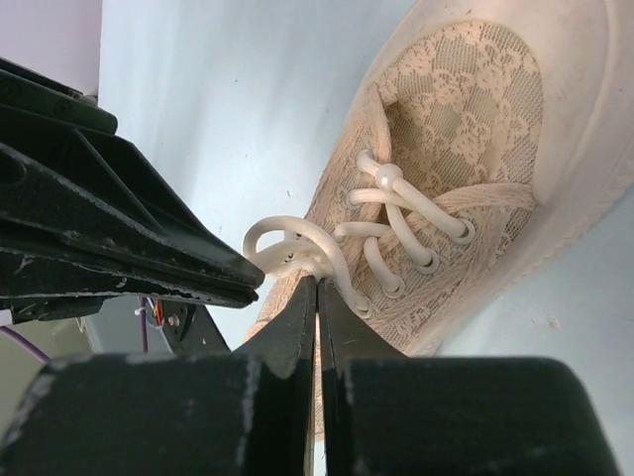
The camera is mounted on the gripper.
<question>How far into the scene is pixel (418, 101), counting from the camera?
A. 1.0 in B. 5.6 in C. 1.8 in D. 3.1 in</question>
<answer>B</answer>
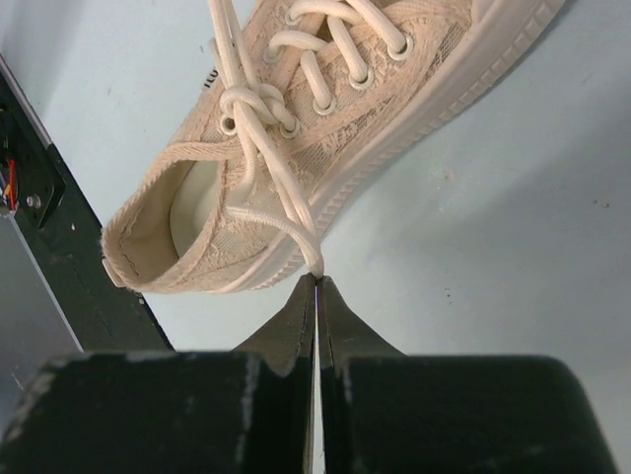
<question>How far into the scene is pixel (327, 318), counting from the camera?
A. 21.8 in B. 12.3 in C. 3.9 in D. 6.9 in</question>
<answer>C</answer>
